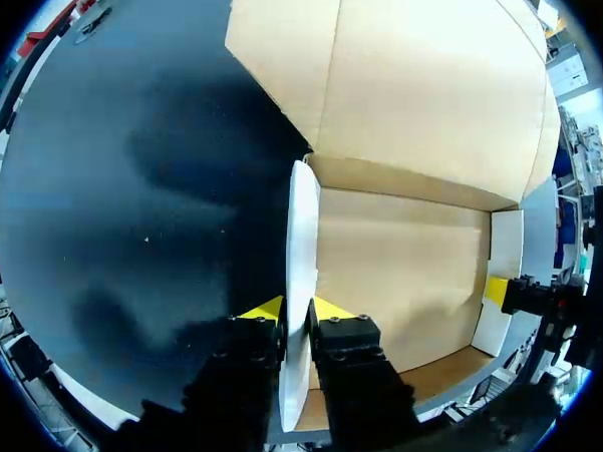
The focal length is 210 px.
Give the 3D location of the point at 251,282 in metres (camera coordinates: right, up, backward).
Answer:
(-0.027, -0.030, -0.110)

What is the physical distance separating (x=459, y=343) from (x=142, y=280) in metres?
0.257

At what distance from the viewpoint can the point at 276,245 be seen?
11.2 cm

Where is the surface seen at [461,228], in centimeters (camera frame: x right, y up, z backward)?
(12.4, -0.3, -13.1)

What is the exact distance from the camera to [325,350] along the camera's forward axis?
2.52 inches

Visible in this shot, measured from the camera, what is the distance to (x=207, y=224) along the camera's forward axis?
0.106m

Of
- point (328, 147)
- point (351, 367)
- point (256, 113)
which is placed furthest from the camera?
point (256, 113)

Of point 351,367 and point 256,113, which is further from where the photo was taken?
point 256,113

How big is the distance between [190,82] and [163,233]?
0.101 m

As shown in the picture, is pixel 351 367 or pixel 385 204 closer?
pixel 351 367

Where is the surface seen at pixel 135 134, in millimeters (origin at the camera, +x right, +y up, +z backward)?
(-109, 59, -98)

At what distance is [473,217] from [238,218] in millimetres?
179

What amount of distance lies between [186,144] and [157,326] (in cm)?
11.4

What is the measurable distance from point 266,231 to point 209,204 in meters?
0.035

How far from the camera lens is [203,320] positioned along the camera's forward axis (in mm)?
104

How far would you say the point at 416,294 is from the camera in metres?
0.123

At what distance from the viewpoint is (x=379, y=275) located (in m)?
0.119

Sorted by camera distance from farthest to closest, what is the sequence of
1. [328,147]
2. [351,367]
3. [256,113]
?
[256,113], [328,147], [351,367]

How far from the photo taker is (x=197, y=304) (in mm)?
104

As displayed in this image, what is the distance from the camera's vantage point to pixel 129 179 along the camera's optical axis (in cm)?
9.8

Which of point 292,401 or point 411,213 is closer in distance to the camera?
point 292,401

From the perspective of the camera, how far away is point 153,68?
0.099 meters

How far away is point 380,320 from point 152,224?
151 millimetres
